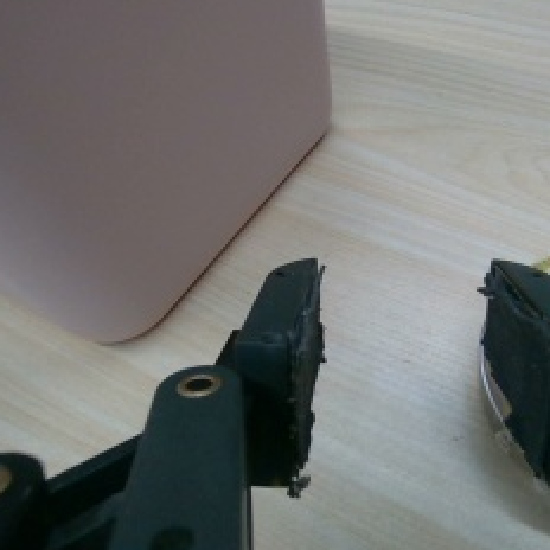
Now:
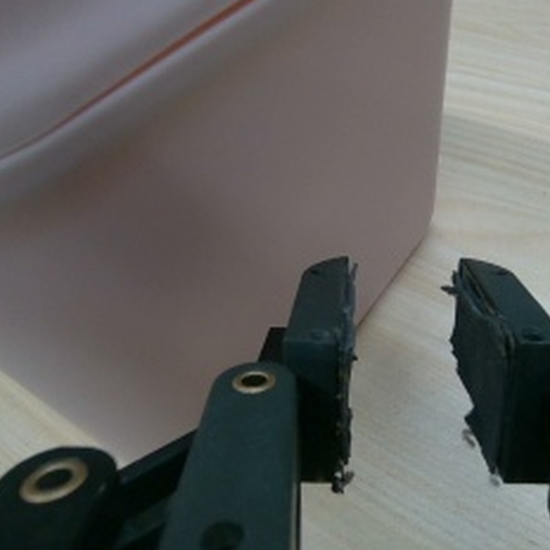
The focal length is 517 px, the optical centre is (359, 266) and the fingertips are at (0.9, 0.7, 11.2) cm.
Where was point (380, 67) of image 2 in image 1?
out of view
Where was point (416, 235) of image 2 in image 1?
[315, 134]
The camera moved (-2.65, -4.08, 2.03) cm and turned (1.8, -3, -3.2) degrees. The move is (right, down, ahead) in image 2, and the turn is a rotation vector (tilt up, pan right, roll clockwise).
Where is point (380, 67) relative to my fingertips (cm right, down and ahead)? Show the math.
Match in image 1: out of view, so can't triangulate
Estimated depth: about 12.5 cm
Right of the camera = (x - centre x) * depth / focal length = (380 - 359) * 12.5 / 517 = 0.5 cm
Down from the camera = (y - centre y) * depth / focal length = (67 - 266) * 12.5 / 517 = -4.8 cm
From the fingertips = (right, down, depth) - fingertips = (0.5, -4.8, 12.5) - (0.9, 0.7, 11.2) = (-0.4, -5.5, 1.3) cm
Between the fingers? no
